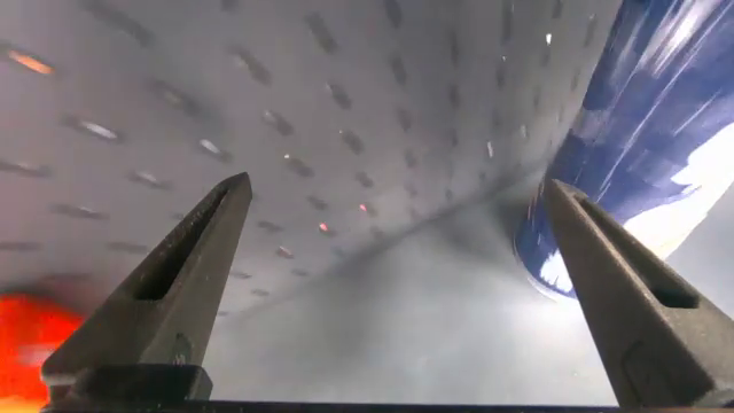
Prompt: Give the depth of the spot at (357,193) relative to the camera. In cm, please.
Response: 17.4

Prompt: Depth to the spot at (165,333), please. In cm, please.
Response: 7.4

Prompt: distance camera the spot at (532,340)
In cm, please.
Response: 19.3

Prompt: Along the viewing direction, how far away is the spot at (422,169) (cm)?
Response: 18.5

